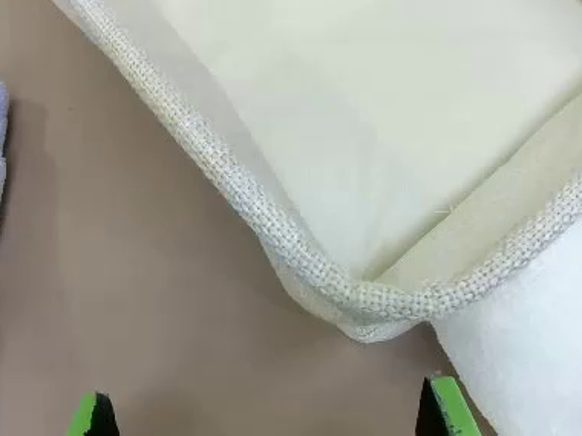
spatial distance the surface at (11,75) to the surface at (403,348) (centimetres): 25
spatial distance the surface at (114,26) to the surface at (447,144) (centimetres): 16
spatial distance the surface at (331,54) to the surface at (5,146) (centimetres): 18
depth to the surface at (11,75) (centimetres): 28
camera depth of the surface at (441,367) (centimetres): 23
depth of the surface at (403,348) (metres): 0.24
